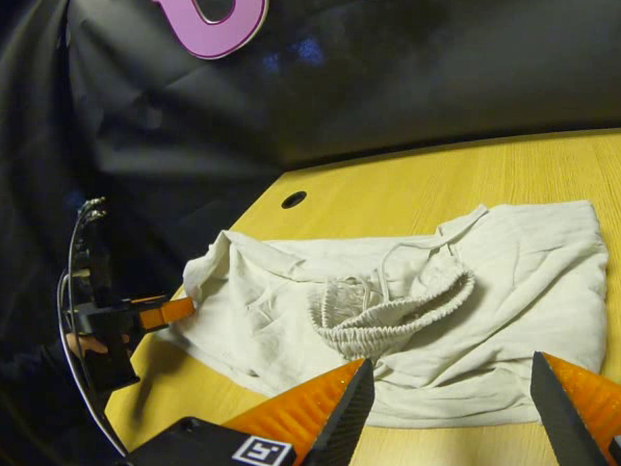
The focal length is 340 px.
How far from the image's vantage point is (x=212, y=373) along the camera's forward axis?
0.37 m

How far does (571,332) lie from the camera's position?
157 mm

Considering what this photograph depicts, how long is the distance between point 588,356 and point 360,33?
514mm

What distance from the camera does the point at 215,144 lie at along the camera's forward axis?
66.5 cm

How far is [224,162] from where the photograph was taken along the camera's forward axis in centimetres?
69.2

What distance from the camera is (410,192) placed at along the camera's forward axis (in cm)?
47.6

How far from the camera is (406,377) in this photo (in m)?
0.23

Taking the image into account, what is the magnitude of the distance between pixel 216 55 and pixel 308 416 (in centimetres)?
61.9

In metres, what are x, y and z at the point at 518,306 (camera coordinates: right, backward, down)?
(0.148, -0.205, 0.064)

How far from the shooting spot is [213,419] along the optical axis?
1.044ft

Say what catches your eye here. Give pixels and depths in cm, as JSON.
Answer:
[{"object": "thin drawstring", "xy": [385, 270], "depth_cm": 30.9}, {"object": "waistband", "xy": [393, 311], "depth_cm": 23.7}]

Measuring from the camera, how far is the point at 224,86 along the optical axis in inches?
22.21

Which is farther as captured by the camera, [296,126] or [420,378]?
[296,126]

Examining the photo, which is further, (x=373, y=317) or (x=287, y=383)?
(x=287, y=383)

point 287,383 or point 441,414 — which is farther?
point 287,383

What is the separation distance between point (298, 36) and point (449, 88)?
263mm

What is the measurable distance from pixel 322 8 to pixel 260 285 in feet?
1.47

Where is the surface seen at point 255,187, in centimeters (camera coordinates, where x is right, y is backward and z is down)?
(-12.7, -73.2, -10.8)
